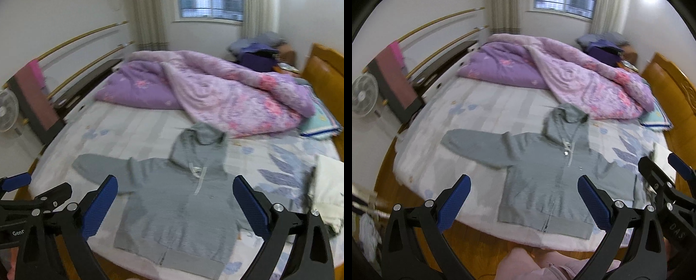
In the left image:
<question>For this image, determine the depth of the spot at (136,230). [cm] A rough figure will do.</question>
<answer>45cm.</answer>
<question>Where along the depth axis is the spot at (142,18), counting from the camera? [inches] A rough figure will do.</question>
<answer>85in.</answer>
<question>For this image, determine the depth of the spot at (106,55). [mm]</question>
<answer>2122mm.</answer>
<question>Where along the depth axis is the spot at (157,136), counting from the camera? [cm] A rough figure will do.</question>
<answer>77cm.</answer>
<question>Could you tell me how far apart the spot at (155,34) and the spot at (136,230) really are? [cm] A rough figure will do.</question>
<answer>313cm.</answer>
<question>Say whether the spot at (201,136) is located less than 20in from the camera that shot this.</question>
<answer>No.</answer>
